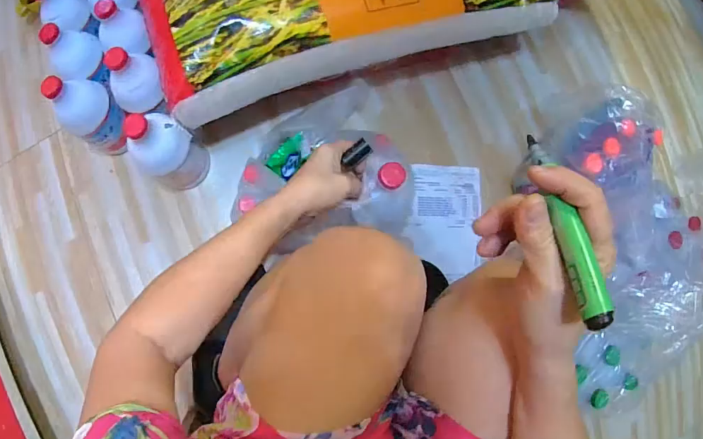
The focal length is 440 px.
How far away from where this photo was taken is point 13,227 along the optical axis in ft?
2.147

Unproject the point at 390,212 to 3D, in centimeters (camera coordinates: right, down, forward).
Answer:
(4.8, -0.9, 53.7)

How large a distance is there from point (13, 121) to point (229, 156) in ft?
1.614

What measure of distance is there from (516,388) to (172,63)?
0.512 meters

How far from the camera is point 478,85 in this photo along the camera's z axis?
77.8 cm

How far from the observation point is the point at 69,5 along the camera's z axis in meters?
0.510

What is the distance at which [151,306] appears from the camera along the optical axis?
33.7 cm

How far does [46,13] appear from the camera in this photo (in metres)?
0.506

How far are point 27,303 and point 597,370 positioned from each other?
1.003m

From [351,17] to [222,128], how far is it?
0.300 metres

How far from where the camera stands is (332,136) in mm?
656

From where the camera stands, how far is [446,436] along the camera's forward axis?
346 millimetres

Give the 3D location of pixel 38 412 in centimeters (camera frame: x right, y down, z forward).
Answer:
(-61.0, 36.8, 62.1)

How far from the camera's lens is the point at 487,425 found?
0.320 meters

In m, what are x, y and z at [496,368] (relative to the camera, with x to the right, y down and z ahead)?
(0.114, 0.112, 0.307)

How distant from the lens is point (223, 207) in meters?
0.700

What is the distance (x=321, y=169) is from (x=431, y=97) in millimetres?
397
